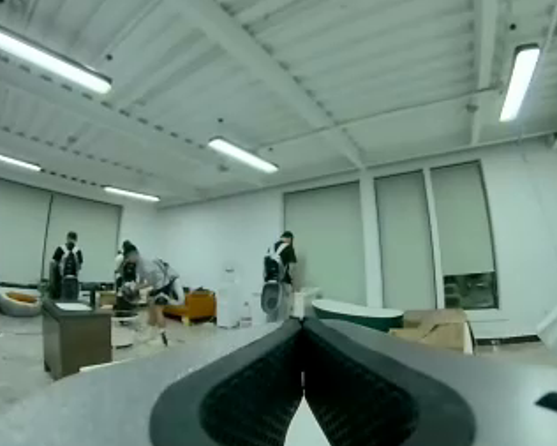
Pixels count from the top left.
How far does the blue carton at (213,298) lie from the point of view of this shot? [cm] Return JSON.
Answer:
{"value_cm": null}
Taking depth into account, what's the distance between the ceiling at (247,2) and point (455,131)? [cm] Return JSON.
Answer:
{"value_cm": 309}
